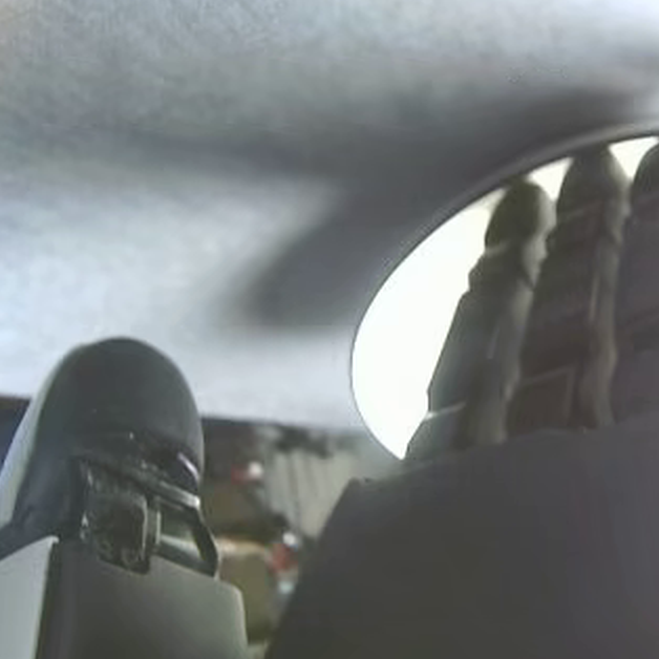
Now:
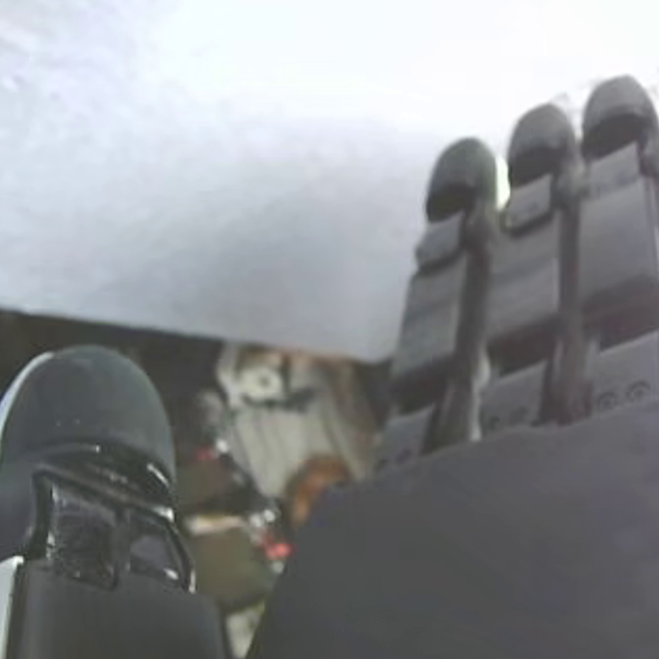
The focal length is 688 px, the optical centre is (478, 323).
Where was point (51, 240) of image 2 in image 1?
[190, 380]
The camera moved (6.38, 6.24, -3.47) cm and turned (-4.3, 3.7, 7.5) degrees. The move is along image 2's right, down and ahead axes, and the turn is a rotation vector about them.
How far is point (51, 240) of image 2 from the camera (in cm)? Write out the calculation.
In image 1: (190, 380)
Lens distortion: small
With the camera's turn undone = (190, 380) rotated by (4.3, -3.7, -7.5) degrees = (145, 370)
Disparity in y = 370 - 240 = 130 px
Pixels from centre = 370 - 323 = 47 px
Depth = (focal length * move down - pixels from centre * move ahead) / disparity = (688 * 6.24 - 47 * (-3.47)) / 130 = (4293.12 - (-163.09)) / 130 = 4456.21 / 130 = 34.3 cm
